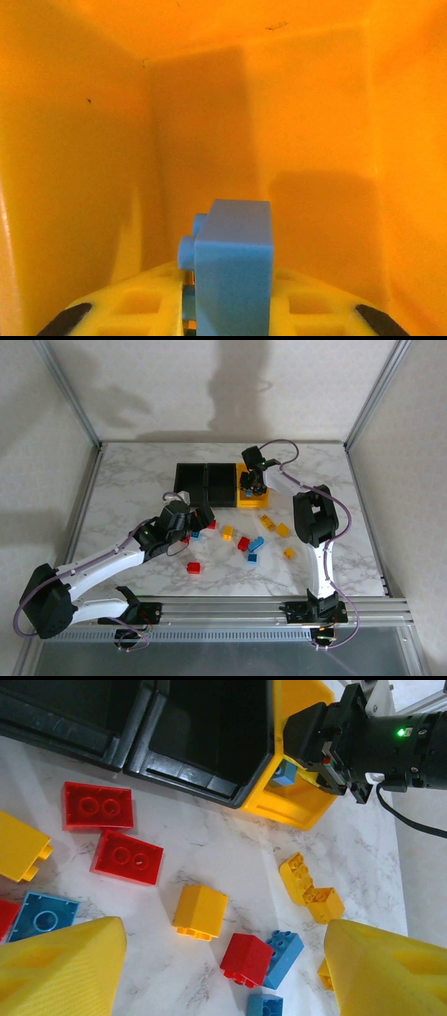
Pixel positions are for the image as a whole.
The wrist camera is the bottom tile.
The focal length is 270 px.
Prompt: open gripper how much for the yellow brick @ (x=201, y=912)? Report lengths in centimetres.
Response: 4.4 centimetres

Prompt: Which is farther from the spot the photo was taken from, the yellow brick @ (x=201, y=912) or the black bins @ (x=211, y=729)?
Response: the black bins

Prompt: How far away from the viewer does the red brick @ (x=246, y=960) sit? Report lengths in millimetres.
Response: 255 millimetres

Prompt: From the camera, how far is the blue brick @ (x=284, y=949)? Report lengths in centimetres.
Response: 29.3 centimetres

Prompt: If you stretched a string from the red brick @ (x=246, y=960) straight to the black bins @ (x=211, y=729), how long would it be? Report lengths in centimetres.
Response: 24.8 centimetres

